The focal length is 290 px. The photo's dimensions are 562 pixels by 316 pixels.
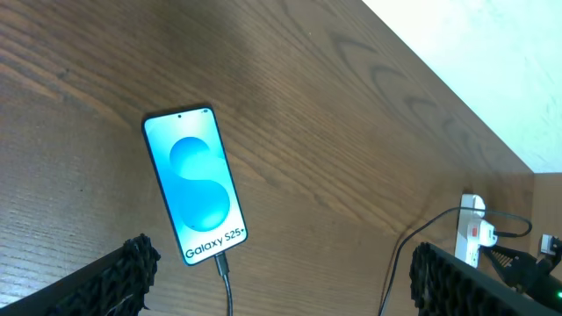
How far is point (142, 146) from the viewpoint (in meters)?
0.282

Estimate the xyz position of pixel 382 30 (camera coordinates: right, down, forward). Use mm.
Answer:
(179, -231, 511)

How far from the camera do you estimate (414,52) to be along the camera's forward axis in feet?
1.846

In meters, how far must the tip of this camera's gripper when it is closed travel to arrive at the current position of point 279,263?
0.285

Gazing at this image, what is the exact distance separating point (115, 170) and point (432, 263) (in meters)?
0.274

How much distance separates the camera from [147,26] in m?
0.291

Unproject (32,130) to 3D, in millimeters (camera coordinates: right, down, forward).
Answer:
(-210, -24, 236)

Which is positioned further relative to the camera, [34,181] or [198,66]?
[198,66]

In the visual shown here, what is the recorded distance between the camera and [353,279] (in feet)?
1.419

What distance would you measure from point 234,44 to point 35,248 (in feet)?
0.921

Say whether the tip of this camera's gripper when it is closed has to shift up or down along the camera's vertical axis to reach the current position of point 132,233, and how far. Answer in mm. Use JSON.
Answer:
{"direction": "down", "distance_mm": 39}

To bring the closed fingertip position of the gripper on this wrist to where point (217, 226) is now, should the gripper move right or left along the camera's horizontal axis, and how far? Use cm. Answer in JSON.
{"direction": "left", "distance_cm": 7.1}

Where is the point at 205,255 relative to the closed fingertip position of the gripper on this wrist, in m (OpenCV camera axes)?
(-0.082, 0.070, 0.206)

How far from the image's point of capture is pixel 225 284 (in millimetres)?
320

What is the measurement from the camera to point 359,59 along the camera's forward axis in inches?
18.56

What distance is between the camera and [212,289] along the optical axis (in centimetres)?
31.2

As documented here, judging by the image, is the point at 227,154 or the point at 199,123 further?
the point at 227,154

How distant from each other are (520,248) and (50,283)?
3.443ft

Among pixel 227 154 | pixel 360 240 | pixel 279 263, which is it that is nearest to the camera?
pixel 227 154

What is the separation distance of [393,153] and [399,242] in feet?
0.519

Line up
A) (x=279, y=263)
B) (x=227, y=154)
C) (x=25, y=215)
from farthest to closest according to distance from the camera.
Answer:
(x=279, y=263) > (x=227, y=154) > (x=25, y=215)

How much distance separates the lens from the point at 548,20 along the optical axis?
0.432 metres

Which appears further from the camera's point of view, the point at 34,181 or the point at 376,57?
the point at 376,57

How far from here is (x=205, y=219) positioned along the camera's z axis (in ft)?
0.995

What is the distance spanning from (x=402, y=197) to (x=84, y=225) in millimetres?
472

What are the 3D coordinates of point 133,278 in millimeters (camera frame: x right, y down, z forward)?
(-48, 39, 91)

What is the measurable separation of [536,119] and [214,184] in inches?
30.14
